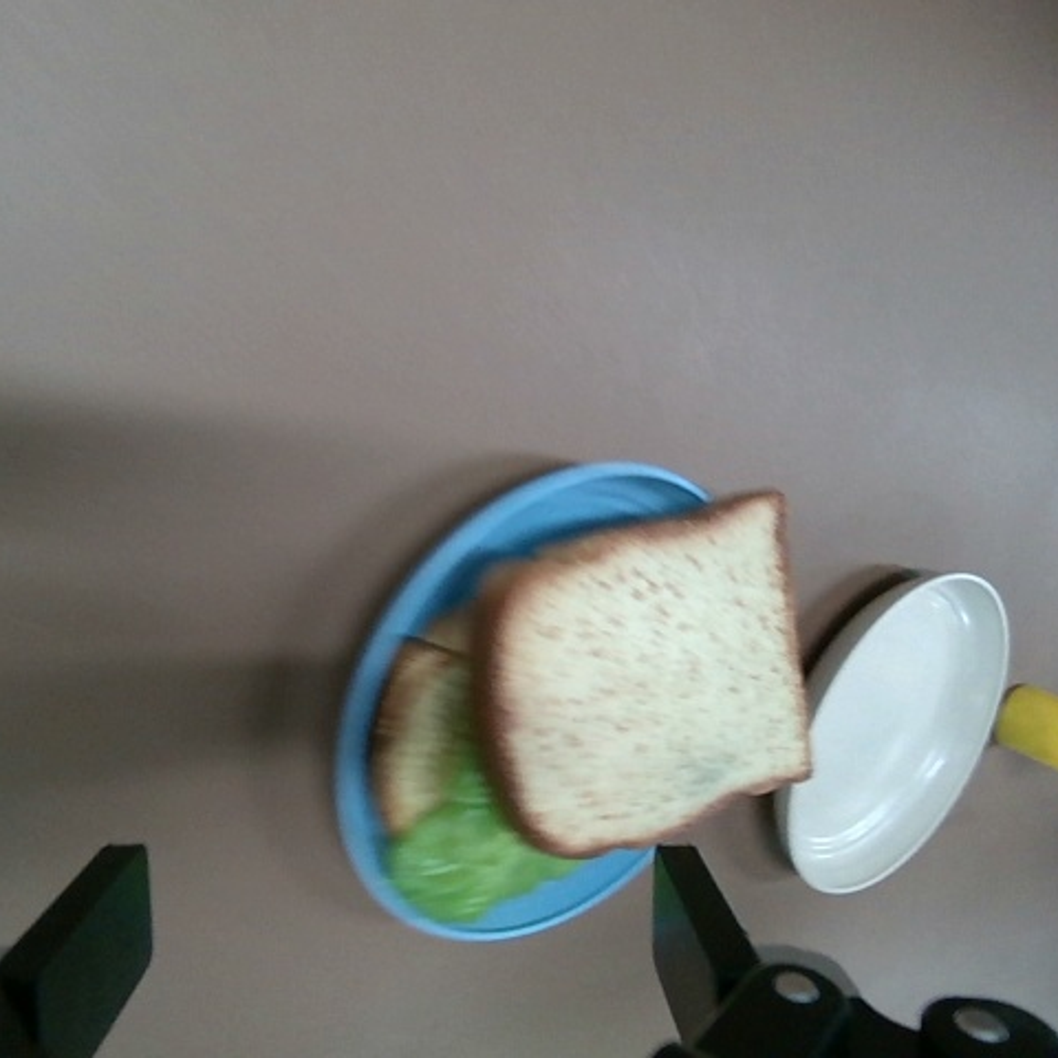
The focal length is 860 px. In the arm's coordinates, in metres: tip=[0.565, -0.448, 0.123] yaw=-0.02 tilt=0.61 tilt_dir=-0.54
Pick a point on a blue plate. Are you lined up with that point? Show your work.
Blue plate: pixel (576, 501)
Where the gripper would land, going straight down: (212, 616)
Error right in the image ~ 0.135 m
Error up in the image ~ 0.014 m
Image right, in the arm's axes = (cos(yaw), sin(yaw)) = (cos(-0.02), sin(-0.02)) = (1.000, -0.020)
Image up, in the arm's axes = (-sin(yaw), cos(yaw)) = (0.020, 1.000)
Move = error right * image right + error up * image up = 0.135 * (1.000, -0.020) + 0.014 * (0.020, 1.000) = (0.135, 0.011) m
Goal = tip + move = (0.565, -0.448) + (0.135, 0.011) = (0.700, -0.437) m
Length of the move = sqrt(0.135**2 + 0.011**2) = 0.135 m
Lined up (within 0.02 m)? 0.135 >= 0.02, so no
